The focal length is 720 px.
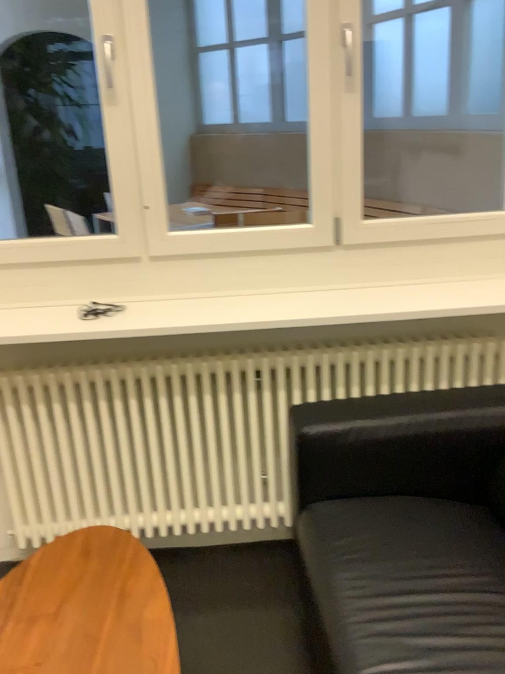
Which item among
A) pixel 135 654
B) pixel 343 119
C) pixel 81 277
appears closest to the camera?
pixel 135 654

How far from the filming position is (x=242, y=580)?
7.69ft

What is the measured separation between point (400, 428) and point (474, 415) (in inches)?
8.7

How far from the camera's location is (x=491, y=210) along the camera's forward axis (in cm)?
301

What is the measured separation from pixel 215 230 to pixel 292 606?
121 cm

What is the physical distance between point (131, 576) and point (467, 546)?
821 mm

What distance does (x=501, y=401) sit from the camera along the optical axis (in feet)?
6.68

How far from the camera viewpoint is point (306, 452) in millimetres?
1939

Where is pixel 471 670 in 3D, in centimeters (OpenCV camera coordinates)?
(42, 64, 134)

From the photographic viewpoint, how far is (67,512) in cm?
231

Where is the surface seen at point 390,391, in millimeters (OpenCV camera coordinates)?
(425, 169, 2199)

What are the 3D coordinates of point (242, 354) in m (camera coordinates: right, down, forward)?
(-0.03, 0.05, 2.20)

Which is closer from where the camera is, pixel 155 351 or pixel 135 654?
pixel 135 654

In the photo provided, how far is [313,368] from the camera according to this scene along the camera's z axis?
221cm

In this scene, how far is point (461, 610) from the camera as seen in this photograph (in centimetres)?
151

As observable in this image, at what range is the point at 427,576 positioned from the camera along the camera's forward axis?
162 cm

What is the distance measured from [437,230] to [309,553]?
1.09 meters

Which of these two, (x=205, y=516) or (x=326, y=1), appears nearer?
(x=326, y=1)

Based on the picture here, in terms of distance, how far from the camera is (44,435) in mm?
2244

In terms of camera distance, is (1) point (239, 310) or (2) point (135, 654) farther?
(1) point (239, 310)

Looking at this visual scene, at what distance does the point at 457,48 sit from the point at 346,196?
1663 millimetres

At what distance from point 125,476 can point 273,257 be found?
0.84 meters

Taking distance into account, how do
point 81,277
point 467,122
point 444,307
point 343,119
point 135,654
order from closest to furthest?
1. point 135,654
2. point 444,307
3. point 343,119
4. point 81,277
5. point 467,122
